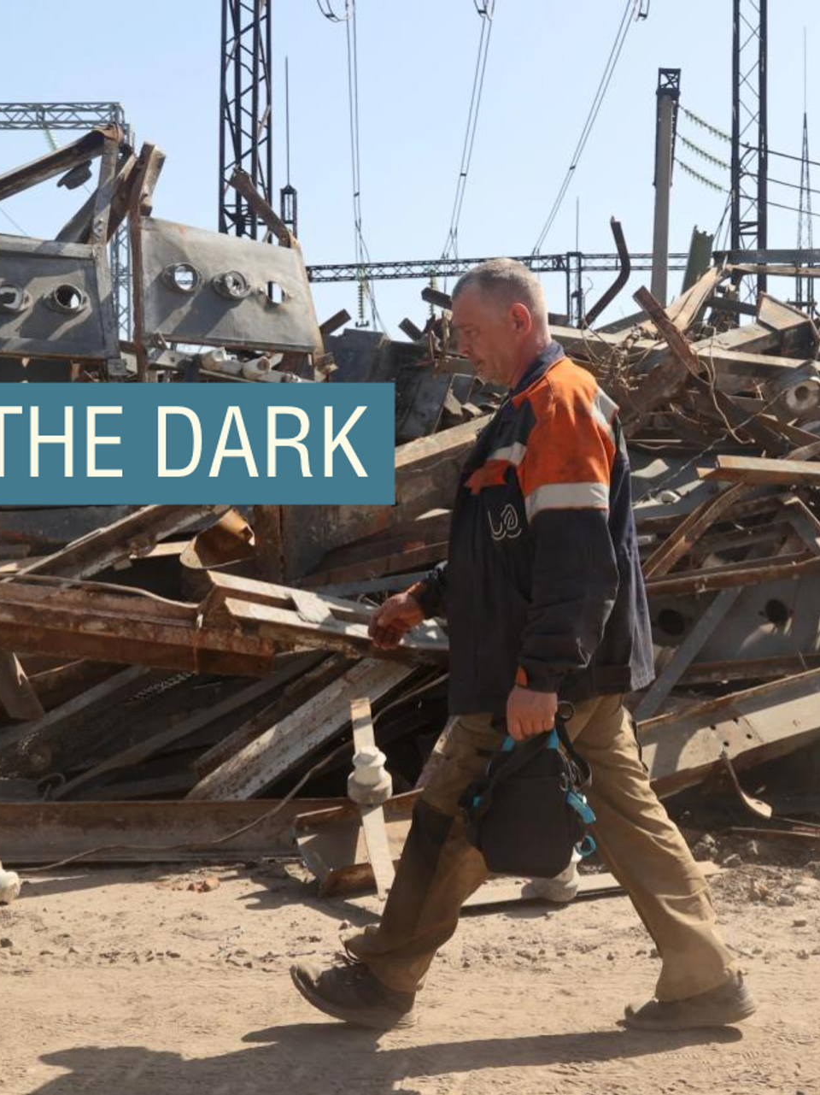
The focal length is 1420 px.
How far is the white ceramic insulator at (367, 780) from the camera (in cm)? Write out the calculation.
Edge pixels: (369, 748), (369, 807)
Physical size ≈ 20.7 cm
Size in the image = 807 − 748 = 59 px
Distance from the camera = focal length × physical size ÷ size in the image = 1420 × 20.7 ÷ 59 = 498.2 cm
